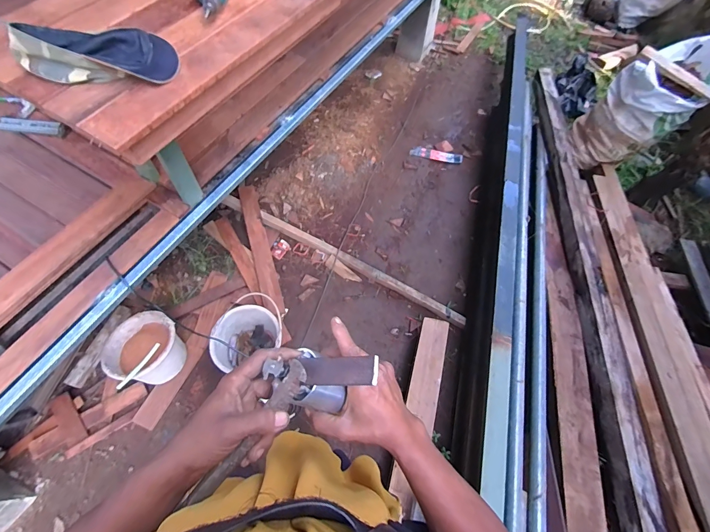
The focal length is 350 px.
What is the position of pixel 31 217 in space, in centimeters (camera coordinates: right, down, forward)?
(-97.3, -14.5, 103.8)

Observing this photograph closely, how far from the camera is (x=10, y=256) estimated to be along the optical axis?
3.373 ft

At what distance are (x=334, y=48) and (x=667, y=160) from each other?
185.6 centimetres

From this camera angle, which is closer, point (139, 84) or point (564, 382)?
point (139, 84)

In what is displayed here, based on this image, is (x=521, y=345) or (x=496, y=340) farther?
(x=521, y=345)

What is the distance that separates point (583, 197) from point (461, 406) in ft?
3.950

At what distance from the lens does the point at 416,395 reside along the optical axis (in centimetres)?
132.2

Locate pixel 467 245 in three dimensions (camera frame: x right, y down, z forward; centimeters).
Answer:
(56.8, -10.3, 174.3)

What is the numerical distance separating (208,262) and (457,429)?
1.293 m

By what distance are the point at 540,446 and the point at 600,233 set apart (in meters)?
1.007

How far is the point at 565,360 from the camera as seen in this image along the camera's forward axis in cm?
140.2

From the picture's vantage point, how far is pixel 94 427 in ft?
4.014

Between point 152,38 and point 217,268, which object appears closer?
point 152,38

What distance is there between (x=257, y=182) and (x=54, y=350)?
1230mm

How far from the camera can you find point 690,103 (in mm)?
1492

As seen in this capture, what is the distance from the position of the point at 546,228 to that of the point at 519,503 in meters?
1.182

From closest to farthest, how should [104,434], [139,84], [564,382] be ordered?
[139,84]
[104,434]
[564,382]

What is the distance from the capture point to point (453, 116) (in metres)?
2.228

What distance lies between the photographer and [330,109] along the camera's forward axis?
6.999 ft

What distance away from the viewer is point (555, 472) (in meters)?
1.214

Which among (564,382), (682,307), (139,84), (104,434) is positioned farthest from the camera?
(682,307)

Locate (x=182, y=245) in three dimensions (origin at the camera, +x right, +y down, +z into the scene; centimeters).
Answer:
(-82.0, -9.7, 164.0)

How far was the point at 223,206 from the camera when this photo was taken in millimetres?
1748
